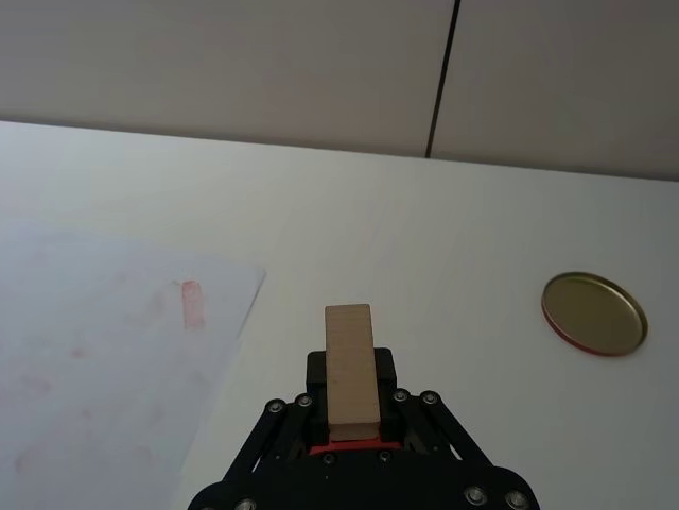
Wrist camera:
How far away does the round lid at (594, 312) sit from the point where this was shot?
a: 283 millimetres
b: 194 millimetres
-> a
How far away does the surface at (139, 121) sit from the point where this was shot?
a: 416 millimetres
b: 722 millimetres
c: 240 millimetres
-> a
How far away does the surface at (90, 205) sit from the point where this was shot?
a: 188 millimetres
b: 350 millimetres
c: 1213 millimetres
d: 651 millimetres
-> b
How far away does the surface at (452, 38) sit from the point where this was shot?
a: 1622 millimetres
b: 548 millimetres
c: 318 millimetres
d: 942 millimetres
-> c
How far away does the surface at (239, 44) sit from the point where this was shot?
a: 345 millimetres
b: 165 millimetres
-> a
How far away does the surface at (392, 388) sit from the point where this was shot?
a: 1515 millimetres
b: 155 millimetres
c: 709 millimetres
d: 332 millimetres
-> b
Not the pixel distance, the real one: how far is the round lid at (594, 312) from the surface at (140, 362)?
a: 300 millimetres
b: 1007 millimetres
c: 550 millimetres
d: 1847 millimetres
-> a
